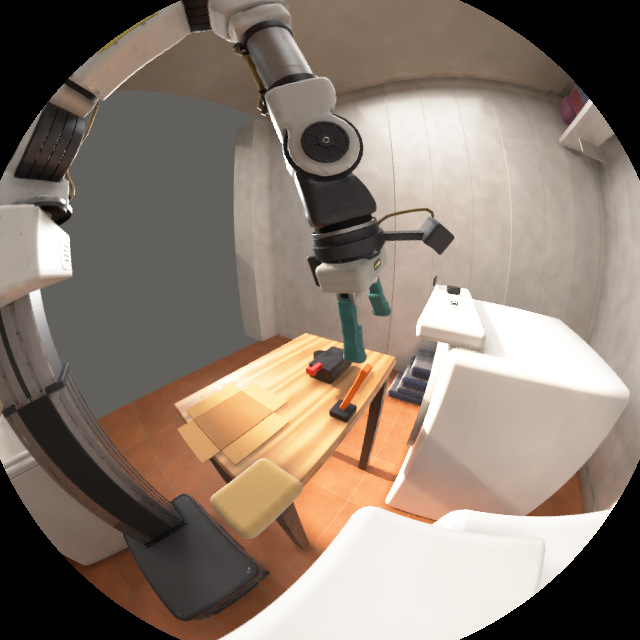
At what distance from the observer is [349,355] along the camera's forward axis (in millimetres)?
208

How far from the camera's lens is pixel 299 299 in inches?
87.54

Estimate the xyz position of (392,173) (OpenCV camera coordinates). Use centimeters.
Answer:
(56.3, -113.8, 129.1)

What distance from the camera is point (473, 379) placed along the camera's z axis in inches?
14.68

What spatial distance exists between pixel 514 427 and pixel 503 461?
0.477ft

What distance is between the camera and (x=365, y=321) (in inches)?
72.71

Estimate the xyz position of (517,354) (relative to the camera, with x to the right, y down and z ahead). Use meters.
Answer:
(0.492, 0.086, 0.355)

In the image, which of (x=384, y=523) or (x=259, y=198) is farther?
(x=259, y=198)

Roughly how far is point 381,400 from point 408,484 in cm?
36.5

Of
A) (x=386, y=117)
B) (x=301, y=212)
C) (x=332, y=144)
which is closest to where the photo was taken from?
(x=332, y=144)

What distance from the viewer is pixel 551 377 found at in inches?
9.91

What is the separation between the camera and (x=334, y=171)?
0.13 m

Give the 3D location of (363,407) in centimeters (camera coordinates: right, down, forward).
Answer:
(10.7, 21.4, 47.8)

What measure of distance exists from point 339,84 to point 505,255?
6.564 ft

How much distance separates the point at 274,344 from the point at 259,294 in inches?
23.27

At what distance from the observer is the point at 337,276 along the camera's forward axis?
6.97 inches

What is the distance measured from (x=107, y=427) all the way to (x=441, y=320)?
2.18 metres

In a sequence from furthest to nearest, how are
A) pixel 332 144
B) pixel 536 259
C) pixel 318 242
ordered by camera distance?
pixel 536 259
pixel 318 242
pixel 332 144

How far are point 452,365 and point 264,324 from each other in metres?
2.23

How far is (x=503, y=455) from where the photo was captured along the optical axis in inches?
13.38

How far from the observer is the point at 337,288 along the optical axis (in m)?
0.18

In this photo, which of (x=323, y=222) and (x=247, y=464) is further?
(x=247, y=464)

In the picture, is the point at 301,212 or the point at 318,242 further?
the point at 301,212
